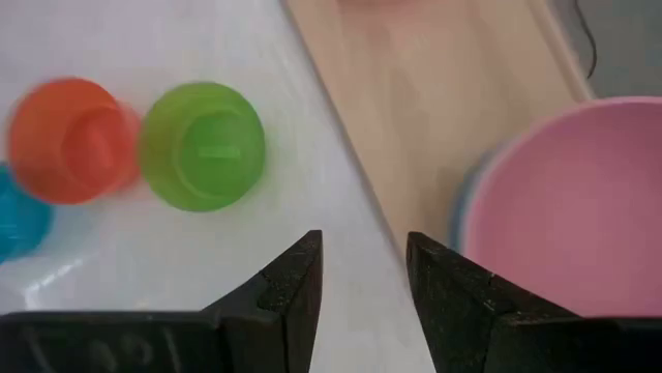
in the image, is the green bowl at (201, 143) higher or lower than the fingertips Higher
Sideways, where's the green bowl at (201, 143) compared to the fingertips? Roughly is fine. Left: 6 inches
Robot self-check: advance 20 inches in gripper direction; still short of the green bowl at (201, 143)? No
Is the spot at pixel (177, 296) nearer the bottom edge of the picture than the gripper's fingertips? Yes
